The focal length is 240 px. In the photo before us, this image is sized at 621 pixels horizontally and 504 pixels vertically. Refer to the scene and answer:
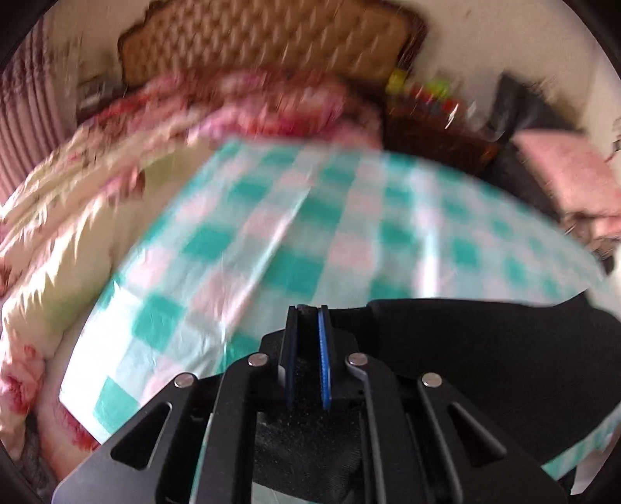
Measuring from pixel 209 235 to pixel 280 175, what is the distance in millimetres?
162

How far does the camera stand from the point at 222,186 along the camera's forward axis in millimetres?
347

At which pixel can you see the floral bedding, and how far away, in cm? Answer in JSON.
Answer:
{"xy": [241, 104], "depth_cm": 66.5}

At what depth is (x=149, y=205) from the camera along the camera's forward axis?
1.121ft

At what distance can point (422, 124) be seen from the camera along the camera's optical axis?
818 millimetres

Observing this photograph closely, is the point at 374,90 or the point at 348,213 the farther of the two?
the point at 374,90

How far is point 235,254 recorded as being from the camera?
0.866 ft

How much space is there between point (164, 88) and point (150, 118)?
36.8 centimetres

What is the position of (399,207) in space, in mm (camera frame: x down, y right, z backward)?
(-77, 146, -362)

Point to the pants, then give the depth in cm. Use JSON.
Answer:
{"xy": [484, 349], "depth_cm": 14.4}

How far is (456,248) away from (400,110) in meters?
0.781

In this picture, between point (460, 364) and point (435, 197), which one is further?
point (435, 197)

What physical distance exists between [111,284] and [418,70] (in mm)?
1544

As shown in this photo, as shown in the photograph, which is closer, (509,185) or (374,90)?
(509,185)

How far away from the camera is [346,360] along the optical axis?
7.6 centimetres

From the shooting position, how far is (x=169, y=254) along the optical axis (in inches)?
10.15

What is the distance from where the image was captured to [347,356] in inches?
3.09

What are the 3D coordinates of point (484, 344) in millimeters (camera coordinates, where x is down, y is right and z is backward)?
(71, 141, -145)

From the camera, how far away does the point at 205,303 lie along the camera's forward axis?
0.221 m
